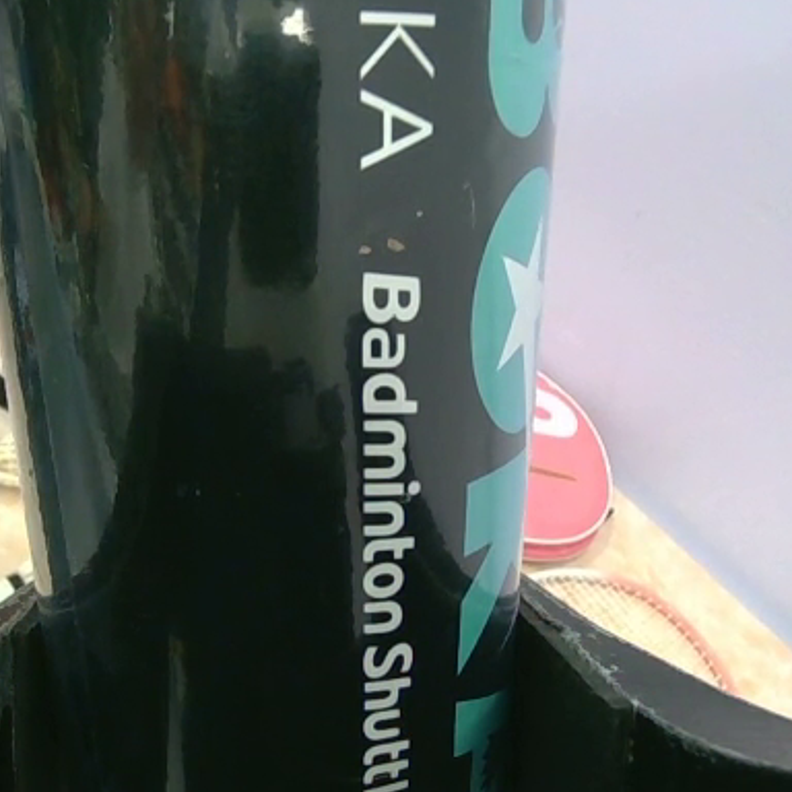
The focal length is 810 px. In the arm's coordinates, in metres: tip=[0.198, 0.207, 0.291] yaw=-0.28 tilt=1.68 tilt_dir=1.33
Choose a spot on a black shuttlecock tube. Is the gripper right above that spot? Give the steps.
Black shuttlecock tube: pixel (265, 180)
Spot straight below the gripper: below the image
Gap right in the image ≈ -0.033 m
Gap up in the image ≈ -0.026 m, after correcting for the viewing angle (in raw pixels, the point is above the landing spot)
Image right, in the arm's axes = (cos(yaw), sin(yaw)) = (cos(-0.28), sin(-0.28)) = (0.961, -0.276)
Image up, in the arm's axes = (-sin(yaw), cos(yaw)) = (0.276, 0.961)
Move = gap right × image right + gap up × image up = -0.033 × (0.961, -0.276) + (-0.026) × (0.276, 0.961) = (-0.039, -0.016) m
Goal = tip + move = (0.198, 0.207) + (-0.039, -0.016) = (0.159, 0.191) m
Distance to move = √((-0.039)² + (-0.016)²) = 0.042 m
Lined up (within 0.02 m)? 0.042 ≥ 0.02, so no
